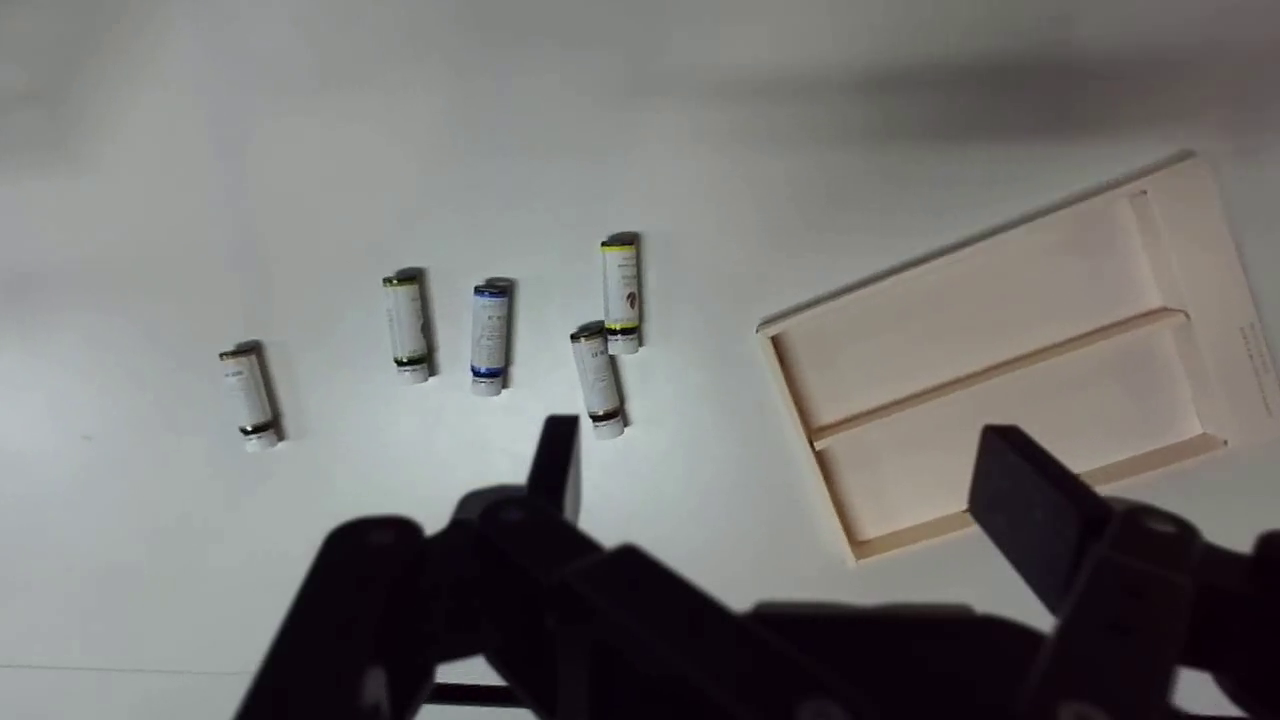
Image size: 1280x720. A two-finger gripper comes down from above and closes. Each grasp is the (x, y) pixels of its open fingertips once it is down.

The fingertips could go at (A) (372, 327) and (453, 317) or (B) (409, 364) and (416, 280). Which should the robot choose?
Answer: A

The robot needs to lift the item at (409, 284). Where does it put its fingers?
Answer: [[386, 330], [440, 327]]

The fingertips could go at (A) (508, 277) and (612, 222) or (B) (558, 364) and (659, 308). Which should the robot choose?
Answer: B

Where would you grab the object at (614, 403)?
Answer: [[560, 327], [652, 349]]

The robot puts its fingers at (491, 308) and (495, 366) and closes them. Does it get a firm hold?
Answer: No

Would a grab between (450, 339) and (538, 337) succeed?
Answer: Yes

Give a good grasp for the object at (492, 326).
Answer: [[465, 334], [522, 340]]

